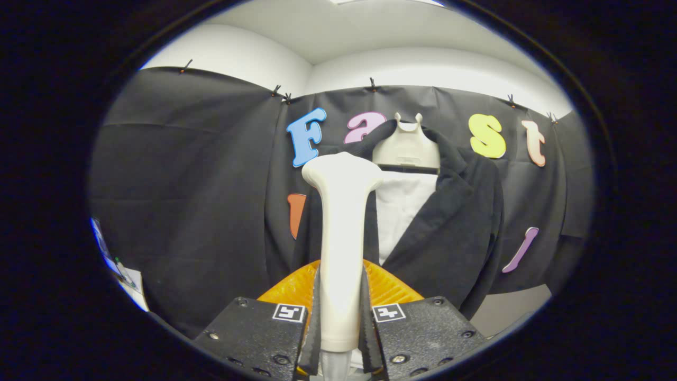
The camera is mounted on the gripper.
Input: How far from the camera would you say the surface at (372, 141) is? No need to be exact.
Output: 327 mm
Input: The dark jacket at (449, 227) is how far from the camera? No need to be exact.
Output: 236 mm
Input: What's the z-distance of the garment steamer at (341, 233) from the camera? No need to be exact.
Output: 124 mm
Input: How far away from the viewer does the surface at (266, 141) sit? No need to be exact.
Output: 854 mm
Input: which one is more distant the surface at (412, 295) or the surface at (266, 193)
Output: The surface at (266, 193)
Input: Please determine whether the surface at (350, 271) is closer to the camera than the surface at (463, 256). Reply YES or NO.
Output: YES
Input: What is the distance between the camera and the surface at (419, 229)? No need to be exact.
Output: 251 mm
